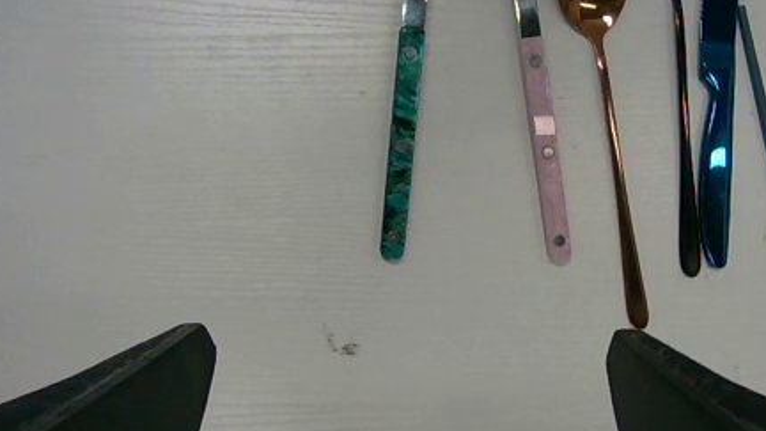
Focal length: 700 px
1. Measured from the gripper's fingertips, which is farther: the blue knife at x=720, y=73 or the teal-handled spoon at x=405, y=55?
blue knife
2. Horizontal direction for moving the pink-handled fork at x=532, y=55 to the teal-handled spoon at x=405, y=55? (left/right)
left
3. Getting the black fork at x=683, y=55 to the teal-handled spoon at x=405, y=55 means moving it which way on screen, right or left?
left
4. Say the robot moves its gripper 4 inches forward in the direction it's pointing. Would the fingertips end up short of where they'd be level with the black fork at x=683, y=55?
Yep.
